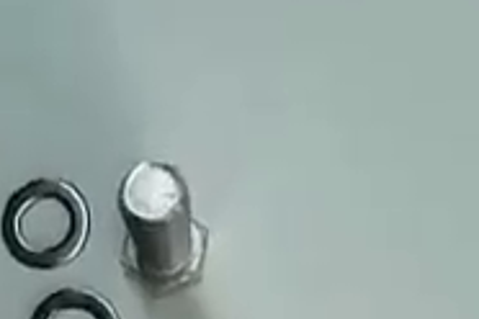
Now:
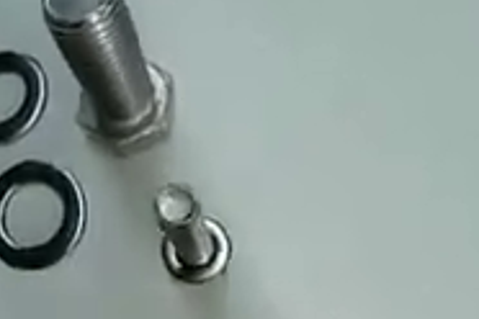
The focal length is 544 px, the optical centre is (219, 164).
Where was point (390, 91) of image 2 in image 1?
[392, 248]
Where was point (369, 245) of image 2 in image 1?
out of view
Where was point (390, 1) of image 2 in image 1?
[400, 161]
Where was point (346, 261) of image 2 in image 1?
out of view
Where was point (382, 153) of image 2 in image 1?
[381, 304]
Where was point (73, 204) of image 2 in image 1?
out of view
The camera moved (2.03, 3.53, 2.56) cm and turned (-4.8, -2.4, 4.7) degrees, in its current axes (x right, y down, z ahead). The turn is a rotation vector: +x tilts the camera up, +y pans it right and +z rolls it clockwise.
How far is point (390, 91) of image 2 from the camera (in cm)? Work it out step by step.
Same point in image 1: (392, 248)
Lens distortion: too large to triangulate
Depth ≈ 17.9 cm
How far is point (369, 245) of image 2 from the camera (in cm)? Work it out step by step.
Same point in image 1: out of view, so can't triangulate
Depth ≈ 16.3 cm
